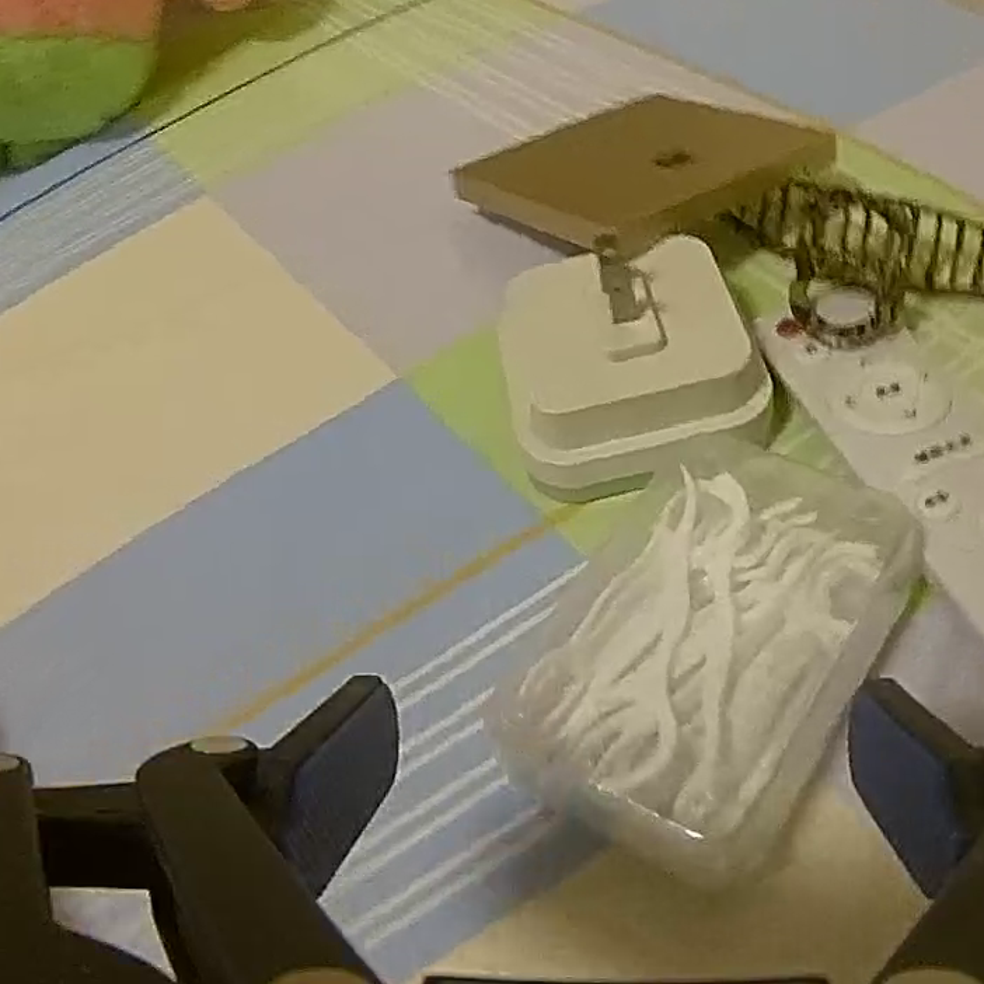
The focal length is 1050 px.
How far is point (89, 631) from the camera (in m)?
0.241
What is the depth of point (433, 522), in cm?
25.4
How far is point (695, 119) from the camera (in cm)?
32.4
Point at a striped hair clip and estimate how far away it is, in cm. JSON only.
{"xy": [879, 240], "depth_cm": 28.9}
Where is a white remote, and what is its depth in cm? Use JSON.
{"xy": [977, 534], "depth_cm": 21.3}
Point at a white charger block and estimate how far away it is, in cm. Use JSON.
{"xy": [637, 380], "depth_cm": 24.0}
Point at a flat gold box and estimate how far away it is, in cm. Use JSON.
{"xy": [651, 170], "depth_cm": 29.3}
